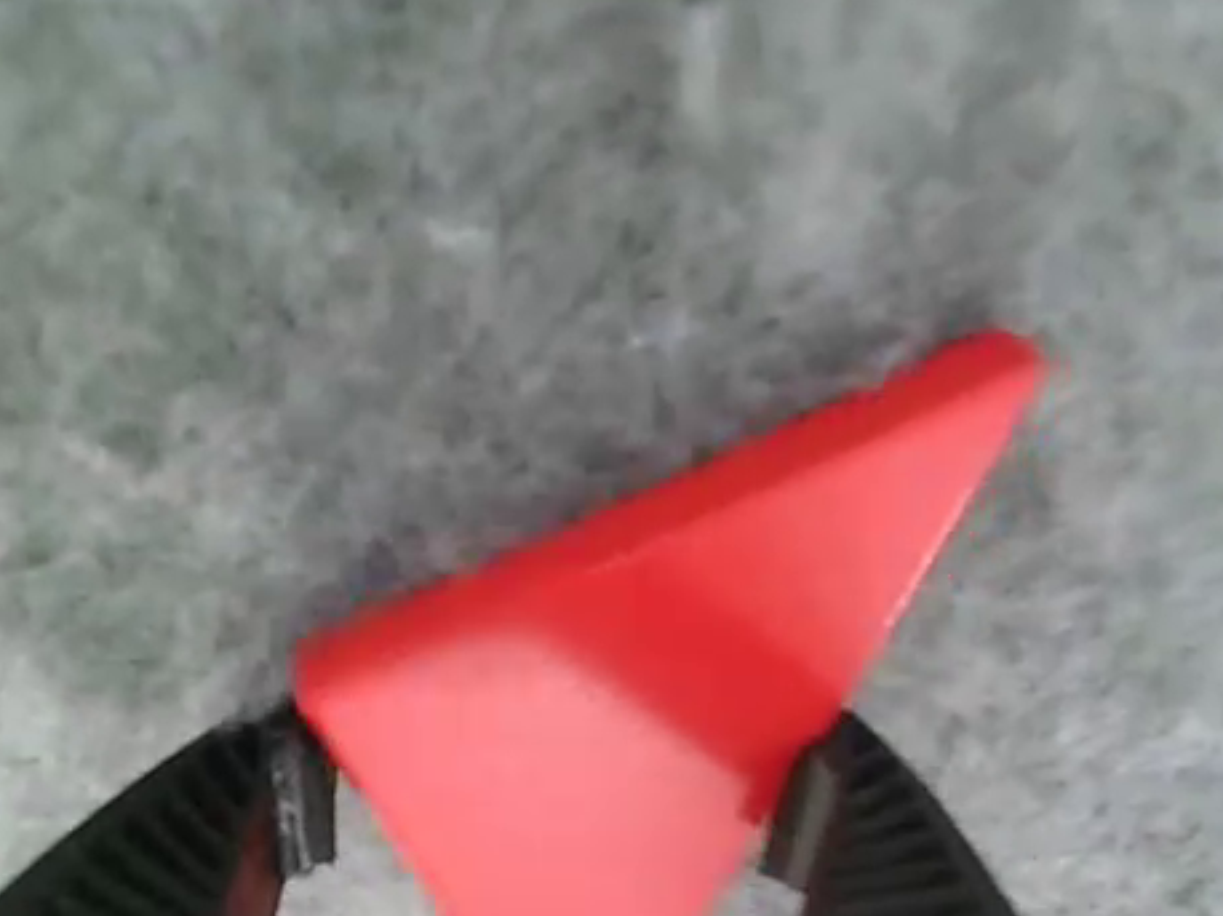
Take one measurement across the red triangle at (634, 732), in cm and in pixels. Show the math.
Actual size ≈ 5.9 cm
Edge pixels: (422, 877), (963, 509)
Apparent size = √((963 - 422)² + (877 - 509)²) = 654 px
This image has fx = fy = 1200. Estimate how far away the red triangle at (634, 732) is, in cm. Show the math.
Distance = focal length × actual size / apparent size = 1200 × 5.9 / 654 = 10.8 cm
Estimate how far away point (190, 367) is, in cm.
10.0
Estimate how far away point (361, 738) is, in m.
0.107
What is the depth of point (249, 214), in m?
0.094
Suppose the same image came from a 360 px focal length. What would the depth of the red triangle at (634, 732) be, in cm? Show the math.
Distance = focal length × actual size / apparent size = 360 × 5.9 / 654 = 3.2 cm
